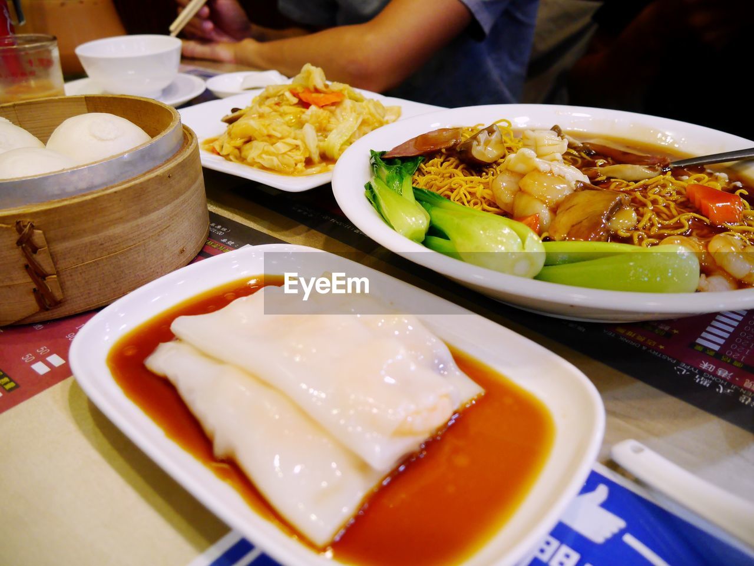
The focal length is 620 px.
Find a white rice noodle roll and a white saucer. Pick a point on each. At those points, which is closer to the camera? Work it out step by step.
White rice noodle roll: at (342, 368), depth ≈ 28.0 cm
White saucer: at (167, 96), depth ≈ 64.2 cm
Compare the depths: 28.0 < 64.2
Closer to the camera: white rice noodle roll
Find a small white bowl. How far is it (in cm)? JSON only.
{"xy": [132, 63], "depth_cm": 58.7}
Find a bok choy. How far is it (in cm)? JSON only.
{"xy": [621, 267], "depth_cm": 31.7}
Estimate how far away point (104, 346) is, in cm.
31.3
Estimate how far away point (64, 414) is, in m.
0.309
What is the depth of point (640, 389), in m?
0.321
